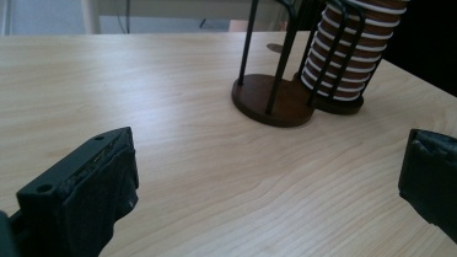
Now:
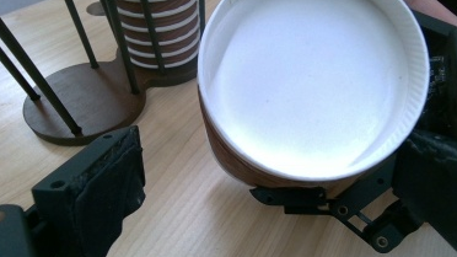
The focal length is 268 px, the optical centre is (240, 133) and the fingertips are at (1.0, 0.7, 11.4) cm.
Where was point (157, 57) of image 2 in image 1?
[333, 87]
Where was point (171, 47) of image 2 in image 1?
[345, 84]
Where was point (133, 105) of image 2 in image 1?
[305, 113]
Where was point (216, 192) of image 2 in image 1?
[373, 192]
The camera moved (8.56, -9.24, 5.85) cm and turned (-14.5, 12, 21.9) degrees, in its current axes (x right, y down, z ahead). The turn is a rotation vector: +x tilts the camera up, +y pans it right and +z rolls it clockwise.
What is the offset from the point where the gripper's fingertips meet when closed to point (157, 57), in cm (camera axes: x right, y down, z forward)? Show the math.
In image 1: (333, 87)
Lens distortion: small
With the camera's turn undone = (333, 87) rotated by (14.5, -12, -21.9) degrees = (242, -6)
Shift in x = 242 - 157 = 85 px
Pixels from centre = 242 - 240 = 2 px
Depth = (focal length * move right - pixels from centre * move ahead) / shift = (268 * 8.56 - 2 * 5.85) / 85 = (2294.08 - 11.7) / 85 = 2282.38 / 85 = 26.9 cm
Right of the camera = (x - centre x) * depth / focal length = (157 - 240) * 26.9 / 268 = -8.3 cm
Down from the camera = (y - centre y) * depth / focal length = (57 - 133) * 26.9 / 268 = -7.6 cm
Offset = (right, down, depth) - fingertips = (-8.3, -7.6, 26.9) - (1.0, 0.7, 11.4) = (-9.3, -8.3, 15.5) cm
Would closing now pinch that exact spot? no
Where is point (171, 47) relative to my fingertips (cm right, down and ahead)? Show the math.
In image 1: (345, 84)
Lens distortion: small
With the camera's turn undone = (345, 84) rotated by (14.5, -12, -21.9) degrees = (253, -13)
Shift in x = 253 - 171 = 82 px
Pixels from centre = 253 - 240 = 13 px
Depth = (focal length * move right - pixels from centre * move ahead) / shift = (268 * 8.56 - 13 * 5.85) / 82 = (2294.08 - 76.05) / 82 = 2218.03 / 82 = 27.0 cm
Right of the camera = (x - centre x) * depth / focal length = (171 - 240) * 27.0 / 268 = -7.0 cm
Down from the camera = (y - centre y) * depth / focal length = (47 - 133) * 27.0 / 268 = -8.7 cm
Offset = (right, down, depth) - fingertips = (-7.0, -8.7, 27.0) - (1.0, 0.7, 11.4) = (-8.0, -9.4, 15.6) cm
Would closing now pinch that exact spot? no
